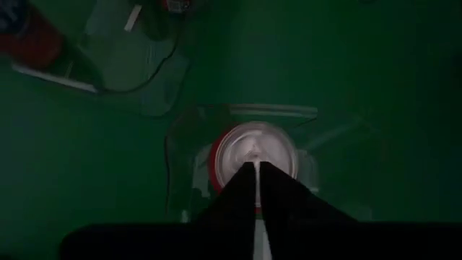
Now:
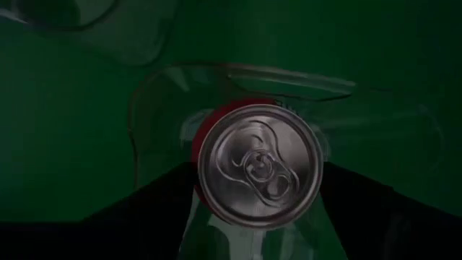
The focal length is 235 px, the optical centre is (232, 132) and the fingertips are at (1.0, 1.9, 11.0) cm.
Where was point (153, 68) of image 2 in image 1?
[170, 117]
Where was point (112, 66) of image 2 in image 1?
[139, 118]
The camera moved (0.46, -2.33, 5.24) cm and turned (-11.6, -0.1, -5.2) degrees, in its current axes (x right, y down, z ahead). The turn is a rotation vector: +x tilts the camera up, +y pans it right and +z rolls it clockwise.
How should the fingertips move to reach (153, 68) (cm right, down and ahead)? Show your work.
Match in image 1: (170, 117)
Lens distortion: small
With the camera's turn undone = (170, 117) rotated by (11.6, 0.1, 5.2) degrees = (172, 62)
Disparity in x = 172 − 153 = 19 px
Pixels from centre = 172 − 232 = -60 px
Depth = (focal length × move right − pixels from centre × move ahead) / disparity = (235 × 0.46 − (-60) × 5.24) / 19 = (108.1 − (-314.4)) / 19 = 422.5 / 19 = 22.2 cm
Right of the camera = (x − centre x) × depth / focal length = (153 − 232) × 22.2 / 235 = -7.5 cm
Down from the camera = (y − centre y) × depth / focal length = (68 − 132) × 22.2 / 235 = -6.0 cm
Offset = (right, down, depth) − fingertips = (-7.5, -6.0, 22.2) − (1.0, 1.9, 11.0) = (-8.5, -7.9, 11.2) cm
Would closing now pinch that exact spot? no
